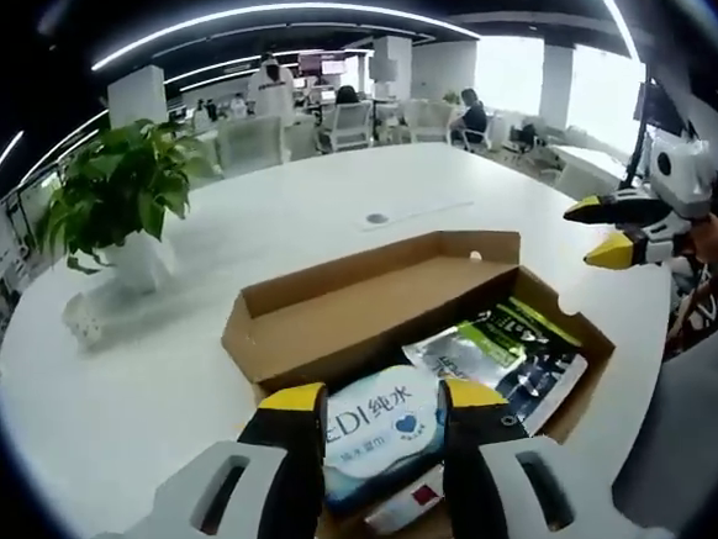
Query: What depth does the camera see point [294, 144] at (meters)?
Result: 2.620 metres.
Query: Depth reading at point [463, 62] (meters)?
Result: 3.962 metres.
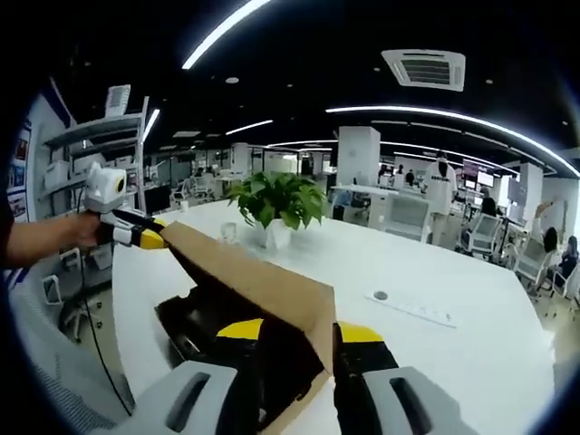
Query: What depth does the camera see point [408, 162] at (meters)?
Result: 5.522 metres.
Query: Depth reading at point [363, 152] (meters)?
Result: 4.824 metres.
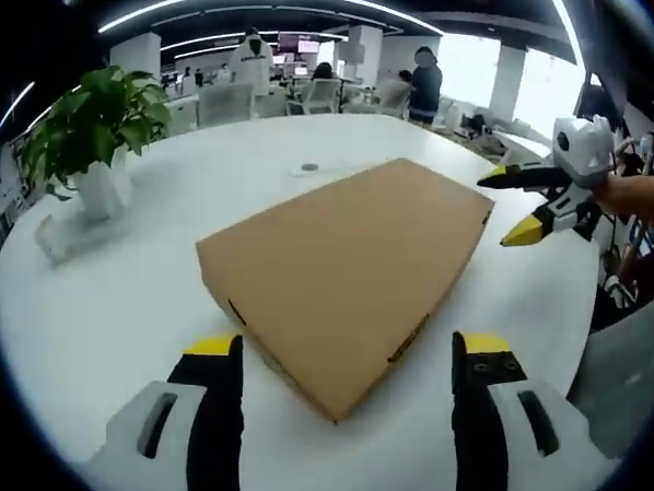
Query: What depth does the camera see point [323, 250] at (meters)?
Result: 0.163 metres.
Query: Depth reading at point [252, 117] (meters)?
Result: 1.566 metres.
